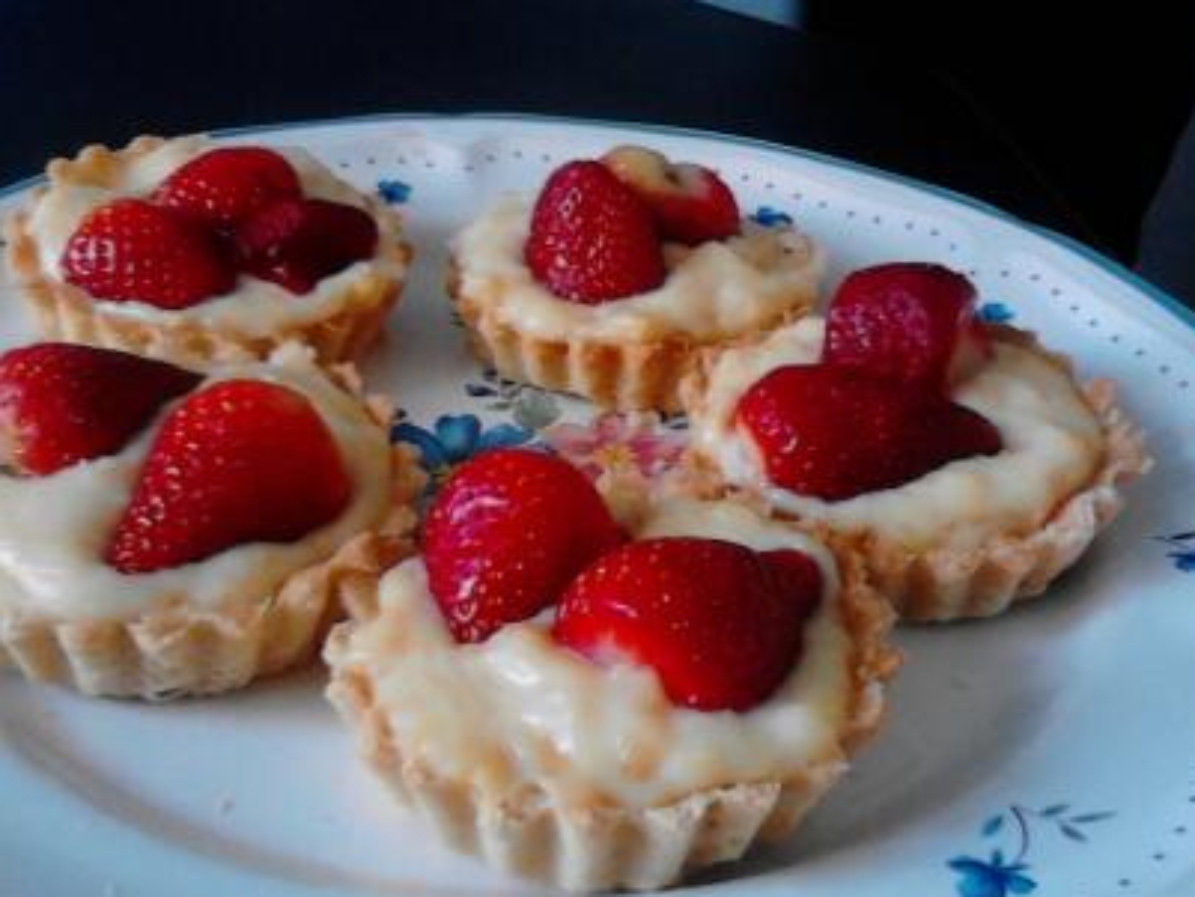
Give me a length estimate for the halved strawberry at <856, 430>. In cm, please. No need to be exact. 4 centimetres
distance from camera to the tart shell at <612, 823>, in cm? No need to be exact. 35 centimetres
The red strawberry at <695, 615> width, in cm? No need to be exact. 2 centimetres
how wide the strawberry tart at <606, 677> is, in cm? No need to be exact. 7 centimetres
